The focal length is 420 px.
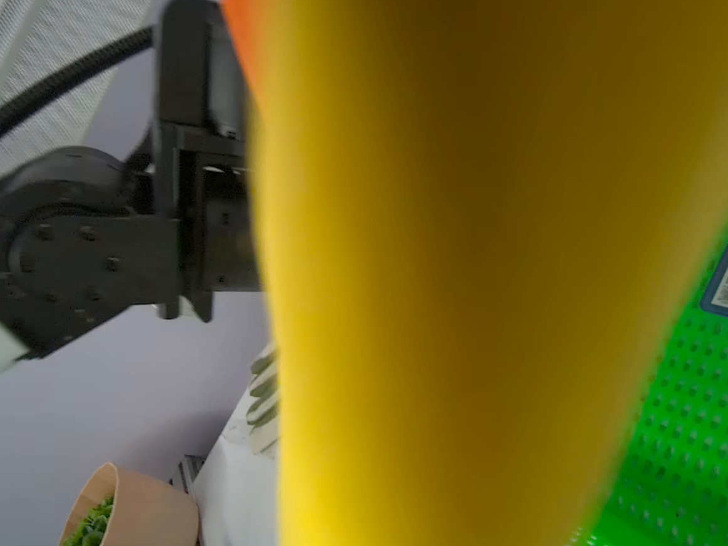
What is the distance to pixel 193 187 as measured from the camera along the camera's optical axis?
0.180 meters

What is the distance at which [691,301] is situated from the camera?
257 mm

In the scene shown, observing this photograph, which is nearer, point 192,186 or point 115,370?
point 192,186

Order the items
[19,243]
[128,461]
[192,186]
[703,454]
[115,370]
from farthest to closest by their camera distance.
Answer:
1. [128,461]
2. [115,370]
3. [703,454]
4. [192,186]
5. [19,243]

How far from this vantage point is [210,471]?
22.07 inches

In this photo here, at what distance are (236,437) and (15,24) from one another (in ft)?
1.544

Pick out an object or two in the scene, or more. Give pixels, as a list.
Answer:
- napkin [470,257]

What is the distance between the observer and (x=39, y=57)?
38.9 cm

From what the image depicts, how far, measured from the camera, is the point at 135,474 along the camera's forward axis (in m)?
0.497

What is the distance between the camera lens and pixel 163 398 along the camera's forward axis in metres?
0.576

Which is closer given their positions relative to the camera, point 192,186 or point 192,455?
point 192,186

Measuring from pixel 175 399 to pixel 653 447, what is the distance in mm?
559

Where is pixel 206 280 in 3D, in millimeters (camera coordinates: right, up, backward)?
(-72, -4, -190)

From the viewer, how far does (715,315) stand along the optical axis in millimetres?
245

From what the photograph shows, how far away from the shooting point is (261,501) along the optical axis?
458mm

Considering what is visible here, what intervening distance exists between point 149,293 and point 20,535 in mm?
622

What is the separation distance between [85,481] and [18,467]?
0.268ft

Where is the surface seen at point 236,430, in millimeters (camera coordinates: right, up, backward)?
(-173, -200, -554)
